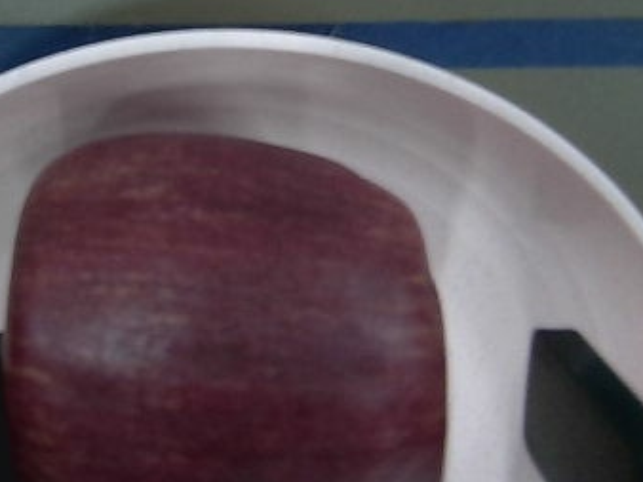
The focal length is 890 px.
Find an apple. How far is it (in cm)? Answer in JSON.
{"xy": [223, 347], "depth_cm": 11.5}
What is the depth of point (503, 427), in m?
0.200
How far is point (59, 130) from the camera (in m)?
0.166
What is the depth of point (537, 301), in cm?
18.4
